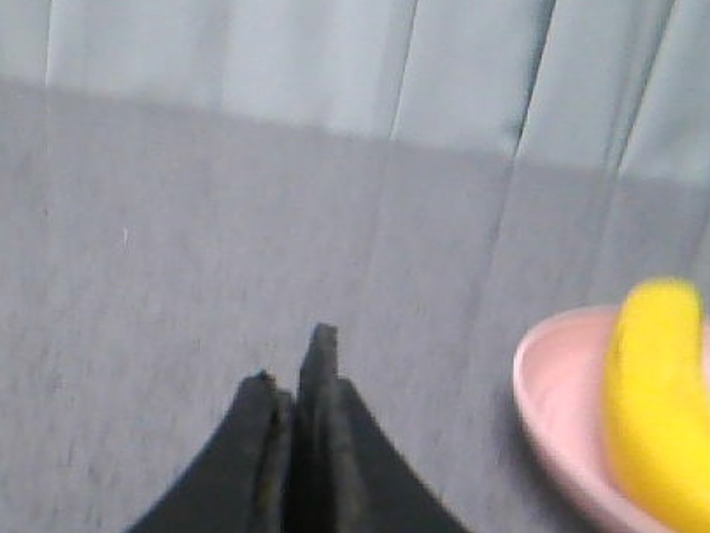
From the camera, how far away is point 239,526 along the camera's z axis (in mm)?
79

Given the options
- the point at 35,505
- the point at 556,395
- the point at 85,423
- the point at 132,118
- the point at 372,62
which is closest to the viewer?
the point at 35,505

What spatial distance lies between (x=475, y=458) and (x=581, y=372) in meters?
0.088

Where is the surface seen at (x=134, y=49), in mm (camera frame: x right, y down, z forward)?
(-199, -195, 760)

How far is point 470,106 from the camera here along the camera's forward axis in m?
0.785

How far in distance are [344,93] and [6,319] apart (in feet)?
1.529

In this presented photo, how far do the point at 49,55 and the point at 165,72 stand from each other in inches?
4.14

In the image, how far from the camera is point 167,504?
84 mm

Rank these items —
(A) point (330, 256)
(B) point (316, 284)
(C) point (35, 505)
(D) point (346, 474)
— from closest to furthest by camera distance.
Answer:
(D) point (346, 474) → (C) point (35, 505) → (B) point (316, 284) → (A) point (330, 256)

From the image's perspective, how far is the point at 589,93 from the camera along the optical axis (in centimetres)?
78.1

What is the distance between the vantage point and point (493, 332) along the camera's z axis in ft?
1.485

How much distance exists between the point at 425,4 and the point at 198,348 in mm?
467

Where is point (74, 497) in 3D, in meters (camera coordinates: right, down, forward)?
(-0.092, 0.076, 0.282)

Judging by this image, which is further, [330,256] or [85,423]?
[330,256]

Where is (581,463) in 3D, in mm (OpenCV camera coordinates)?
(88, 77, 347)

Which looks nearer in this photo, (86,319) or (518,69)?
(86,319)

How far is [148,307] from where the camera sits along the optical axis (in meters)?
0.413

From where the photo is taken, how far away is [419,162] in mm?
744

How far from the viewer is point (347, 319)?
43.7 cm

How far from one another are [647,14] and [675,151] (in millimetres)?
132

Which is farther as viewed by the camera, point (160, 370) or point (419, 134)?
point (419, 134)

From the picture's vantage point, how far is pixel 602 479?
339 mm

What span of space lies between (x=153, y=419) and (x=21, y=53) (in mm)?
549
